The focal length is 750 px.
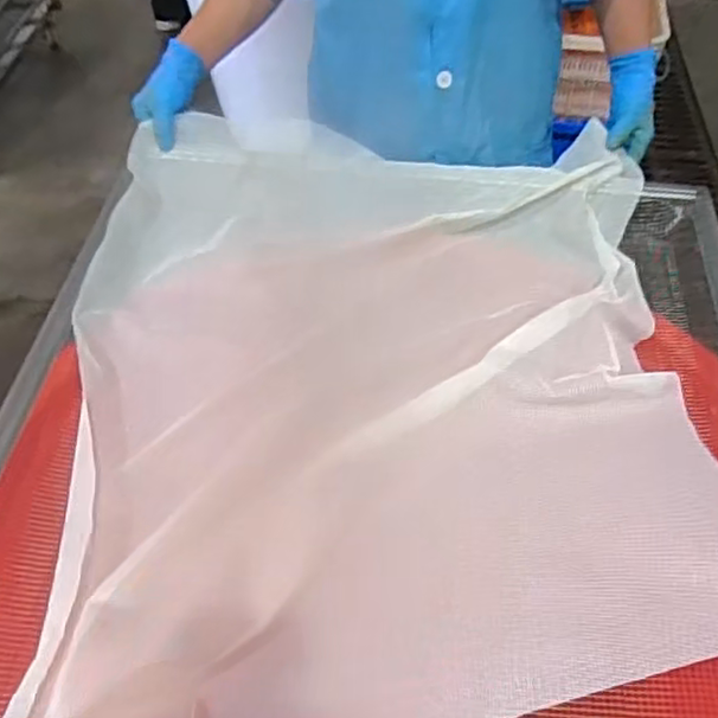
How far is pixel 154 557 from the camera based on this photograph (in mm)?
680

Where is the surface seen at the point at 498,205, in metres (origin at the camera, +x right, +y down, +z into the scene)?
(0.190, -0.202, 1.056)

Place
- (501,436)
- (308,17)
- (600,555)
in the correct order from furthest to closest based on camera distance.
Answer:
1. (308,17)
2. (501,436)
3. (600,555)

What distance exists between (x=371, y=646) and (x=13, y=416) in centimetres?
44.6

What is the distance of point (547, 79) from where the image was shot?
1.194m

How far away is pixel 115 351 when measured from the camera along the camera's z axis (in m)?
0.899

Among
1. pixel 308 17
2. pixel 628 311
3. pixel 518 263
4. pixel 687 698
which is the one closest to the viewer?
pixel 687 698

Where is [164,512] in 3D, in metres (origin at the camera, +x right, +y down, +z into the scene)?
(-0.197, 0.157, 0.745)

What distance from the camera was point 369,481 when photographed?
2.568 feet

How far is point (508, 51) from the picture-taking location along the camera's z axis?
106.5cm

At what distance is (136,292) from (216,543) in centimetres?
38.7

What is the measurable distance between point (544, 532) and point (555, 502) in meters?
0.037

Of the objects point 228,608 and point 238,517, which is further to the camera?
point 238,517

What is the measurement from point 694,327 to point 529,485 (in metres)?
0.328

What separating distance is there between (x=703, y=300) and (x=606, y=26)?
454 mm

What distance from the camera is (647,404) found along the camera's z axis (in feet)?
2.668

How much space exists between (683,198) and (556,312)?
0.285m

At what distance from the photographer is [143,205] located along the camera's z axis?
108.3cm

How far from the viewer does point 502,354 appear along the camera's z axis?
902mm

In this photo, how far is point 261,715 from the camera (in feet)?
2.013

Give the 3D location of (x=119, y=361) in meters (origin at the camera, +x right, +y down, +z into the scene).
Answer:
(-0.282, 0.008, 0.892)

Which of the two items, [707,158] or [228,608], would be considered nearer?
[228,608]
